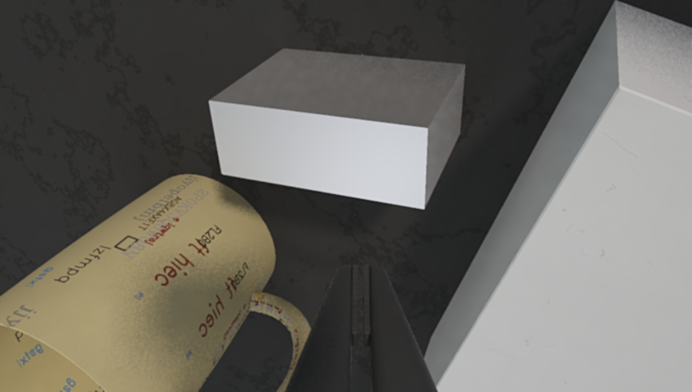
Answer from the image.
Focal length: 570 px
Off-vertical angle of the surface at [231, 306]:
3°
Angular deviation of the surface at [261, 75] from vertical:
0°
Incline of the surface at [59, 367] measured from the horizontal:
88°
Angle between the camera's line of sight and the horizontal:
51°
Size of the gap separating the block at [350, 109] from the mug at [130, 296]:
6 centimeters
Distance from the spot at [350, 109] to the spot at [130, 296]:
11 centimeters
